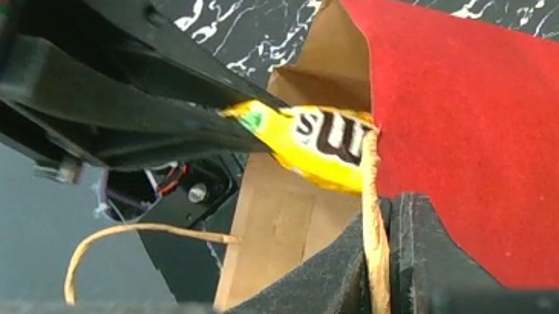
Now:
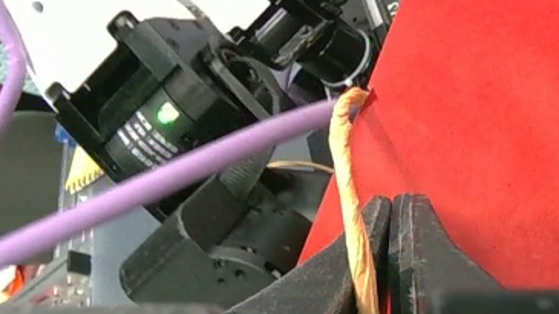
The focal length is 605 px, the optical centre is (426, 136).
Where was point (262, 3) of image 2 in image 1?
hidden
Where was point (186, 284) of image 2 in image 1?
out of view
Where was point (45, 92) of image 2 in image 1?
out of view
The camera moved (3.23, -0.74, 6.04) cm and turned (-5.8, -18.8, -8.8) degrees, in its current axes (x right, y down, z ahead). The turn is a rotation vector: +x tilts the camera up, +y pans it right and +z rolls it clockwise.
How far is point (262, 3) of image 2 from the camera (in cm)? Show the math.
Same point in image 1: hidden, so can't triangulate
Depth by eye ≈ 48.3 cm
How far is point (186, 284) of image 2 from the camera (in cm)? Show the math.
Same point in image 1: out of view, so can't triangulate
Depth by eye ≈ 20.5 cm
